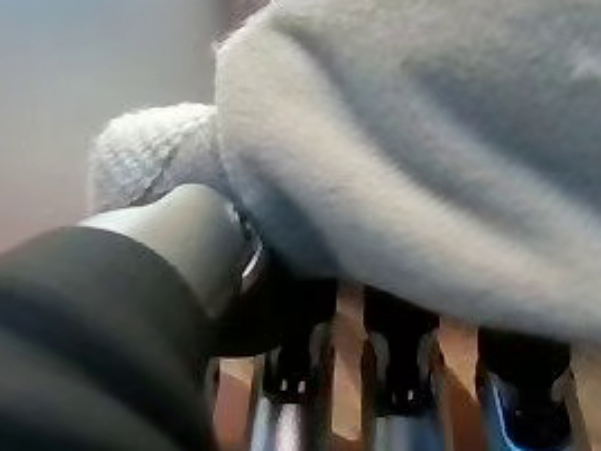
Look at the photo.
Input: The spot at pixel (503,405) closer than the spot at pixel (75,52)?
Output: yes
Input: depth from camera for the spot at pixel (350,61)
No need to be exact.
Output: about 10 cm
Input: Tell me if the spot at pixel (115,14) is farther away than the spot at pixel (525,113).
Output: yes
